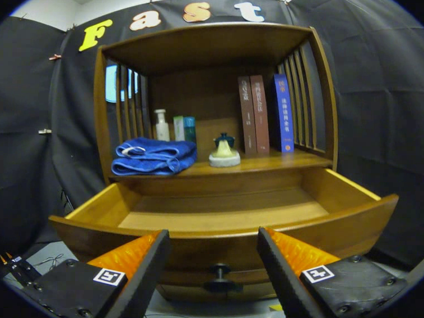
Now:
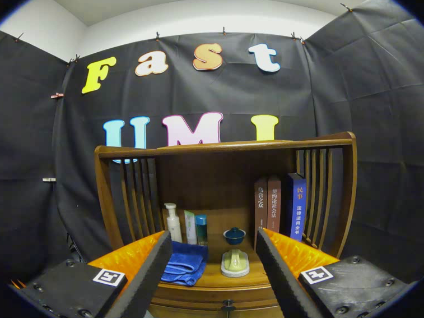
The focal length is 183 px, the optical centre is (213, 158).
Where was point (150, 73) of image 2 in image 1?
[144, 27]
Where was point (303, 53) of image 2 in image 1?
[287, 11]
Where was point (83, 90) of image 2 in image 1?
[80, 48]
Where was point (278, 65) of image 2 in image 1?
[262, 18]
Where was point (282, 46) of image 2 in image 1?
[266, 5]
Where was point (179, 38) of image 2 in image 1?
[170, 0]
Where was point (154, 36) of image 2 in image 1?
[147, 1]
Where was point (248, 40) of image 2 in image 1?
[235, 0]
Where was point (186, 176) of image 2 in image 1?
[176, 93]
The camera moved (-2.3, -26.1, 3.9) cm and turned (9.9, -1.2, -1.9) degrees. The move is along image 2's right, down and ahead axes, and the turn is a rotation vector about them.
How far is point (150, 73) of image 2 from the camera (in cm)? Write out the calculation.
Same point in image 1: (144, 27)
Lens distortion: too large to triangulate
Depth by eye: about 105.0 cm
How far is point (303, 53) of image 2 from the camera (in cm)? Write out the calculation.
Same point in image 1: (287, 11)
Lens distortion: too large to triangulate
Depth by eye: about 106.8 cm
